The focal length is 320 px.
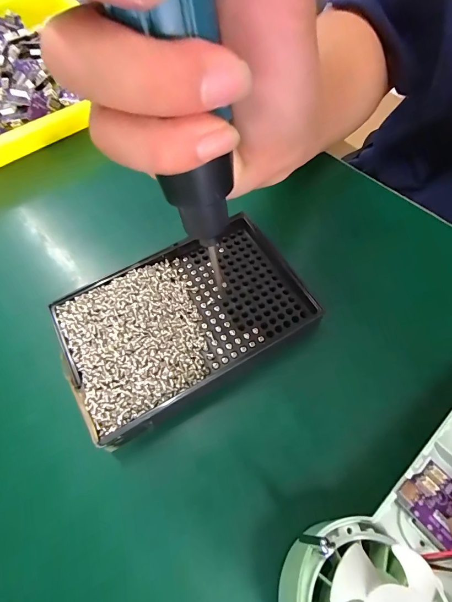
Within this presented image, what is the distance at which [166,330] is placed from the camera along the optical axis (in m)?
0.179

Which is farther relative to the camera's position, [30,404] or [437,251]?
[30,404]

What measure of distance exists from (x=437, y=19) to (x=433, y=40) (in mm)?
11

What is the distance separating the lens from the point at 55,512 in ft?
1.402

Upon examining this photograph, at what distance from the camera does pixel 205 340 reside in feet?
0.599

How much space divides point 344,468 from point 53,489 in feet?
1.496

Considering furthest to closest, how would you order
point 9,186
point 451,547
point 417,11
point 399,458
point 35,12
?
point 35,12 > point 9,186 > point 417,11 > point 399,458 > point 451,547

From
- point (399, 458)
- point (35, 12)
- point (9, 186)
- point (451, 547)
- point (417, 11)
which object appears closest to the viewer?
point (451, 547)

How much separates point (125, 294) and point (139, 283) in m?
0.011

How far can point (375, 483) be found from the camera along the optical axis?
153 millimetres

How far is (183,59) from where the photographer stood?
0.266ft

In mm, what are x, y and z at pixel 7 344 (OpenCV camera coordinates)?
(-351, 71, 511)

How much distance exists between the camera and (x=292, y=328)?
0.610 feet

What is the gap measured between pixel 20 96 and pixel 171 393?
11.37 inches

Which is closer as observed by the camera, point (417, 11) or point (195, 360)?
point (195, 360)

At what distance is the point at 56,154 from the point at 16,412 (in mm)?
404

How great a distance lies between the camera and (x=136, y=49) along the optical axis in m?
0.079

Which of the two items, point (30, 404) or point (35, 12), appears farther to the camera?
point (30, 404)

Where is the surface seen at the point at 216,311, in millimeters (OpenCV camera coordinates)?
(-5, 6, 192)

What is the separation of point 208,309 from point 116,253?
0.712ft

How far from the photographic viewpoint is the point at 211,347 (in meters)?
0.181

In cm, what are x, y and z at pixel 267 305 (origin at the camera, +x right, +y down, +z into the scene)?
(2.5, 0.3, 19.4)

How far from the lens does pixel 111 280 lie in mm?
195
